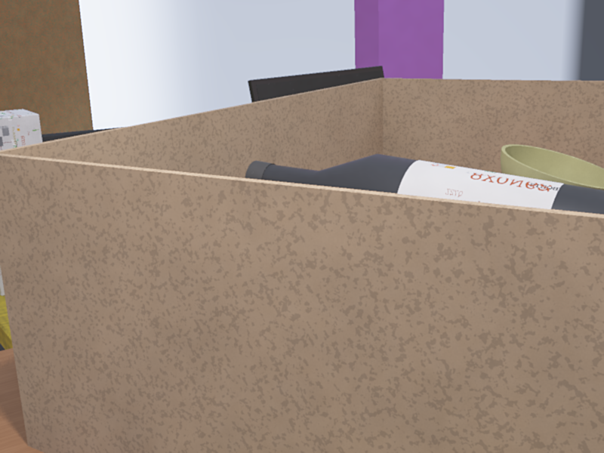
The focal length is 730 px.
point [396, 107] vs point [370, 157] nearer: Point [370, 157].
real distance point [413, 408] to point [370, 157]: 10.5 in.
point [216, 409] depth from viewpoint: 16.9 in.
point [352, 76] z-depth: 52.3 in.
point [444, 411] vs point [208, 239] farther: Point [208, 239].
